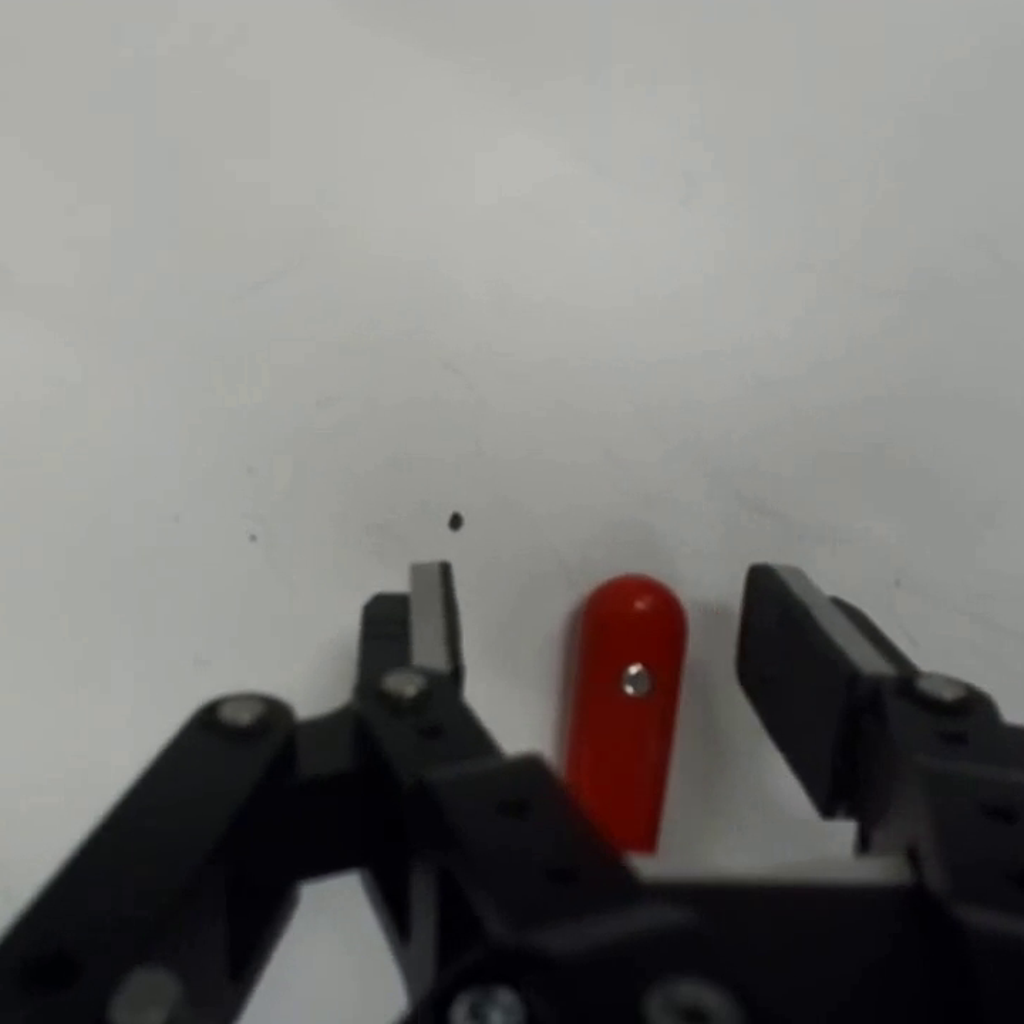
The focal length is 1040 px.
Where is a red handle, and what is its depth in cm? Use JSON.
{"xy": [630, 620], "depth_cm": 17.4}
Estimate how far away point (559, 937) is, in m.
0.080
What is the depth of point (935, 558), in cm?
18.2
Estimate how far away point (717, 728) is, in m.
0.181
